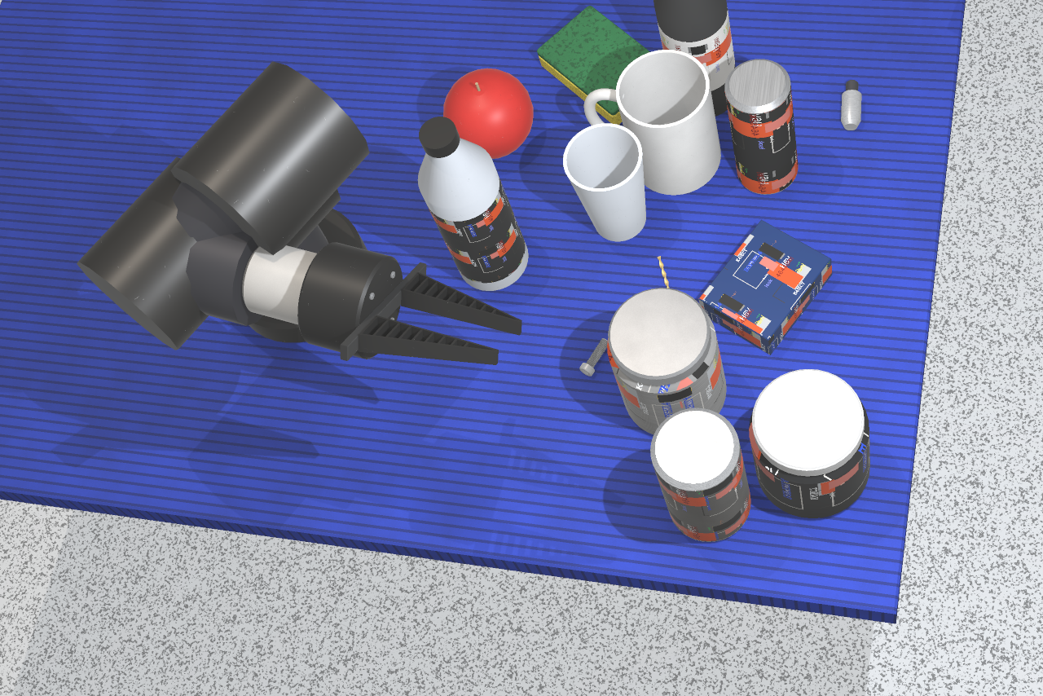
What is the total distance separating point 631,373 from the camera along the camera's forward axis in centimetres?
123.7

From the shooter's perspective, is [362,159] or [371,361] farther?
[371,361]

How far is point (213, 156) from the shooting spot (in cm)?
113.2

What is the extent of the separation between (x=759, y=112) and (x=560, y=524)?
37.0 centimetres

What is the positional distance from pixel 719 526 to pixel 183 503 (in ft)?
1.529

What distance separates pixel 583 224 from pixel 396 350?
36.6cm

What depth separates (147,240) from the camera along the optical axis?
115.8 centimetres

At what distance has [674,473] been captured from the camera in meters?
1.186

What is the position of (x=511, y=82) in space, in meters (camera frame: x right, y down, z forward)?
(-0.009, -0.236, 1.439)

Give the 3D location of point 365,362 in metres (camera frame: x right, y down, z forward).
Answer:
(-0.137, 0.013, 1.420)

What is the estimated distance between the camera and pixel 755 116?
130.1 cm

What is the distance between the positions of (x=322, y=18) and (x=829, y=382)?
2.213ft

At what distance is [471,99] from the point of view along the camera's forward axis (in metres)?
1.429

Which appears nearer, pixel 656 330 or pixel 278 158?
pixel 278 158

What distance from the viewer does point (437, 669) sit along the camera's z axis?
205.6 centimetres

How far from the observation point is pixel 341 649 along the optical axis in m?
2.094

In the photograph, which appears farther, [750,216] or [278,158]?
[750,216]

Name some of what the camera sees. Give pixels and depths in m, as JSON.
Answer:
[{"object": "bolt", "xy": [594, 359], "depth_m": 1.366}, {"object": "can", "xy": [762, 125], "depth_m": 1.313}]
